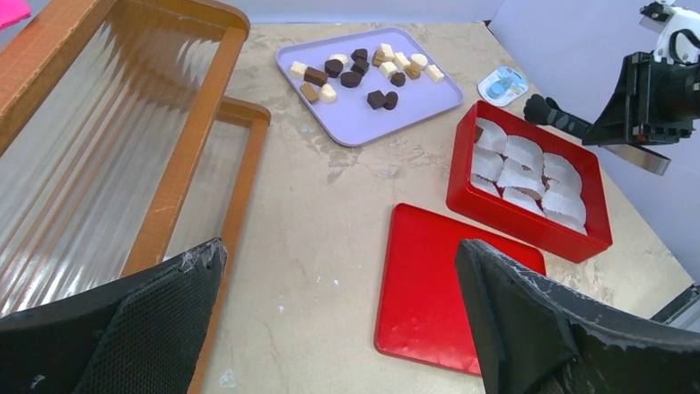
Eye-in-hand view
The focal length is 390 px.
Taking the gripper as zero, is the red lid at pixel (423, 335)'s sideways error toward the camera's left or right? Answer: right
If the red lid slid straight away from the gripper, which way would it move across this image, left or right? Answer: right
To set a cup down right next to the red box at pixel (473, 203), which side of the image should it go on, left or right? Answer: right
